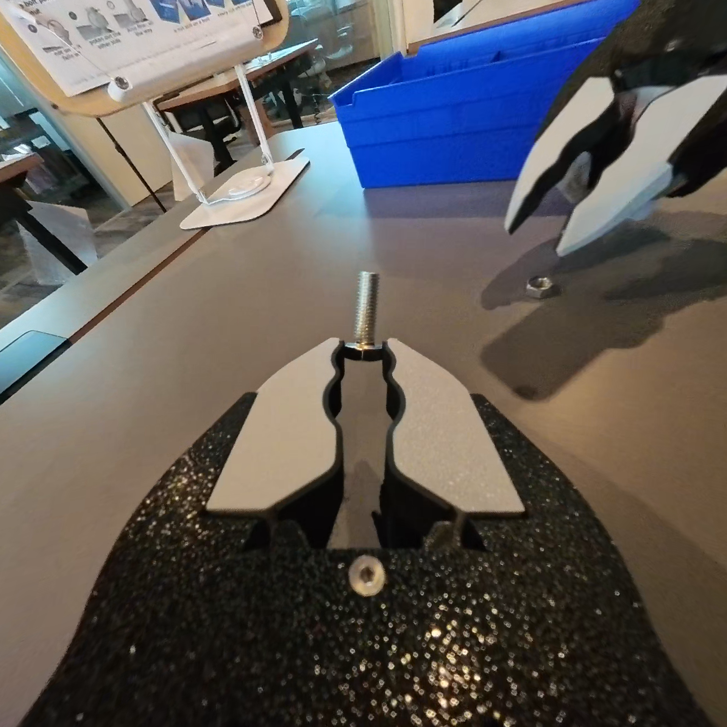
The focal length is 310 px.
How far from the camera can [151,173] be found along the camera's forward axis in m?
3.449

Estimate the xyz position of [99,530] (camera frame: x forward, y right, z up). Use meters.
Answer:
(0.184, -0.159, -0.101)

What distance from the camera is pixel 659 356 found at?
17.2 cm

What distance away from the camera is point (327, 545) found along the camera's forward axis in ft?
0.493

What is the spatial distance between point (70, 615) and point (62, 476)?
10.1cm

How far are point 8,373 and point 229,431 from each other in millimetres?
422

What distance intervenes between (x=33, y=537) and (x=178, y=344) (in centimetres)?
16.3

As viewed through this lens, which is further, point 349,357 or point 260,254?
point 260,254

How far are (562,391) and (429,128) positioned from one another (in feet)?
1.014

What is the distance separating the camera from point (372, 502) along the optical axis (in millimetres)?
159

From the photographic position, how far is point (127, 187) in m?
3.280

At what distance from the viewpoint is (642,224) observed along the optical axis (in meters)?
0.243

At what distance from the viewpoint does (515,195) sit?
7.92 inches

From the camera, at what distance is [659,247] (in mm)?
224

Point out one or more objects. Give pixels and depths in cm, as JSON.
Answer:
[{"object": "silver nut", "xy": [539, 286], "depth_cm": 22.5}, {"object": "white sign stand", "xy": [244, 192], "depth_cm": 49.5}, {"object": "grey table", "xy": [197, 354], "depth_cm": 27.3}, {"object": "blue plastic bin", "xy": [452, 130], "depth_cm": 31.7}, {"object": "silver bolt", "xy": [365, 311], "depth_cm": 13.0}]

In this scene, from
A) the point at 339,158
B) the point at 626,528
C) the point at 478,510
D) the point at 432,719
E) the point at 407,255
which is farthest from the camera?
the point at 339,158

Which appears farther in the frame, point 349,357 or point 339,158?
point 339,158

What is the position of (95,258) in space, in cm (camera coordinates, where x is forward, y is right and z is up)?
(178.6, -156.9, 61.3)
